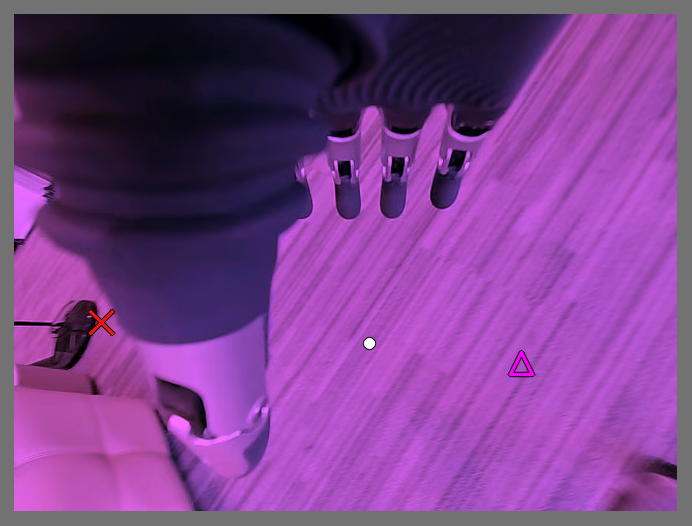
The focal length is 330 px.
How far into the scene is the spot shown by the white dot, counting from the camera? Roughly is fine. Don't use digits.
Seven hundred thirty-two millimetres
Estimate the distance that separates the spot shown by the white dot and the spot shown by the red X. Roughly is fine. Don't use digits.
One thousand one hundred seventy-three millimetres
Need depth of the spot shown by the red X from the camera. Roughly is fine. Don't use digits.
One thousand three hundred twenty-seven millimetres
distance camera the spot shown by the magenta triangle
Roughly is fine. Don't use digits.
Five hundred seventy-eight millimetres
